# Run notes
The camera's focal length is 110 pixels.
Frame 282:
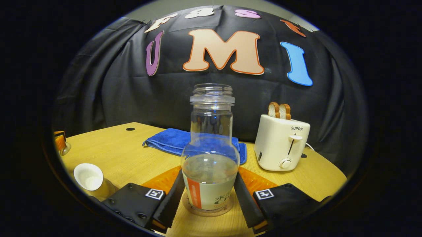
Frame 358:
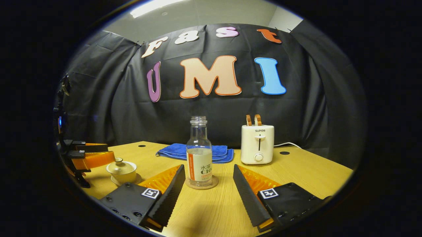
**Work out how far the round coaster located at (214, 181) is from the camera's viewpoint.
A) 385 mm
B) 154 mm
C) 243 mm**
C

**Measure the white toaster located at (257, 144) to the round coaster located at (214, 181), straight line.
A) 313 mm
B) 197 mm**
B

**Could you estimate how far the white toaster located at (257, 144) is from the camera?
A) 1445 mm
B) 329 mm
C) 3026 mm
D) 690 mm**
B

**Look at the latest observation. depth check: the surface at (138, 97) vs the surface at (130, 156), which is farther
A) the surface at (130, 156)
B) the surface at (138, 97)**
B

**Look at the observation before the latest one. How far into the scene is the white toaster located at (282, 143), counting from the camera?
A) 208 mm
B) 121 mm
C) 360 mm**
A

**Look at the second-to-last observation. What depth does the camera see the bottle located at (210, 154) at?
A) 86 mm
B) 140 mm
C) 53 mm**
A

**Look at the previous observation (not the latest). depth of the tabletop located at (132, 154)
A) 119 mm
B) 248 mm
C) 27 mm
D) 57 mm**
B

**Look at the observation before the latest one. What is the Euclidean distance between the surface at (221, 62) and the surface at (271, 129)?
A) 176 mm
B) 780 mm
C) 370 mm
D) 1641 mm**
C

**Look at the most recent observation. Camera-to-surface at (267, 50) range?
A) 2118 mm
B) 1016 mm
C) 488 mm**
C

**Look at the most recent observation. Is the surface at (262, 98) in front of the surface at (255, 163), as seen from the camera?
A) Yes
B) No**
B

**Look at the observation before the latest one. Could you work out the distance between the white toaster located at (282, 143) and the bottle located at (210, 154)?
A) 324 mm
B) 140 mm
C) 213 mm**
C

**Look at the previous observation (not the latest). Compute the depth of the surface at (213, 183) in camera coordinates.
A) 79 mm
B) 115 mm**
A

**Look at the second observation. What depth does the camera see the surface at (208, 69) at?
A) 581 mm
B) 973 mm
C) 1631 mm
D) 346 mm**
A

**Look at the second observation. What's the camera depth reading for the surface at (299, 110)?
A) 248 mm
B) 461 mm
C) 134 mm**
B

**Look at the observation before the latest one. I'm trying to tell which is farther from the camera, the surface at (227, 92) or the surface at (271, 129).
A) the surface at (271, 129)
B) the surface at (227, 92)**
A

